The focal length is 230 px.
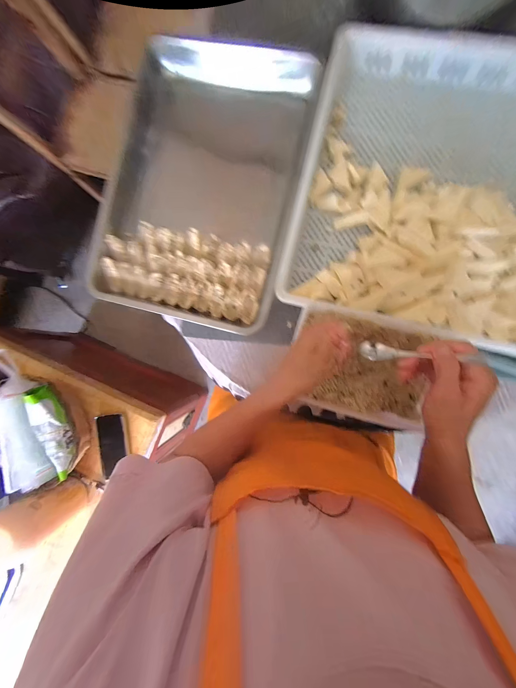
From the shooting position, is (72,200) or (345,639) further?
(72,200)

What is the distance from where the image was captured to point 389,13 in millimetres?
389

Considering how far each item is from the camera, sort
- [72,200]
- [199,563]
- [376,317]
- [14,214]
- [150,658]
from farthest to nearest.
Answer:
[72,200] → [14,214] → [376,317] → [199,563] → [150,658]

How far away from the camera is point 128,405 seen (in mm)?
588

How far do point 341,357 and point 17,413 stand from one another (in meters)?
0.634

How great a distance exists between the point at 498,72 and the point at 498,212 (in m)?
0.274

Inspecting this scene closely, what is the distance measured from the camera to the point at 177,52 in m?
0.444

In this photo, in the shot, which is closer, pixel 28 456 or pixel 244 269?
pixel 244 269

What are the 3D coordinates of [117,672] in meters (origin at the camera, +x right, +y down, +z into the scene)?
(-0.071, 0.167, 0.116)

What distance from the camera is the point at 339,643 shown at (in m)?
0.130

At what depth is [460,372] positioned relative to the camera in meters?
0.249

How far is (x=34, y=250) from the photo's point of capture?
1.022m

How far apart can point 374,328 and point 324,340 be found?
125mm

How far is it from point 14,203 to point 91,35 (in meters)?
0.661

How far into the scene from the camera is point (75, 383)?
0.577 meters

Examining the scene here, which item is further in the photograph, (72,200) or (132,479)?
(72,200)

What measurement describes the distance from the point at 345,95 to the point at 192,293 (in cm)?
45.2

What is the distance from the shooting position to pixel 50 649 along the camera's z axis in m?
0.127

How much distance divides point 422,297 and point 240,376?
1.100 ft

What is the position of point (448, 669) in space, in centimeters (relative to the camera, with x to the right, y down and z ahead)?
(10.5, 17.8, 12.5)

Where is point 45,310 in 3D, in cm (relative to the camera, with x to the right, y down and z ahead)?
(-123.8, -19.6, 133.5)

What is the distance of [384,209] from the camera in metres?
0.374

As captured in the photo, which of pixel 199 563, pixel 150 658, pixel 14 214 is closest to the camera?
pixel 150 658
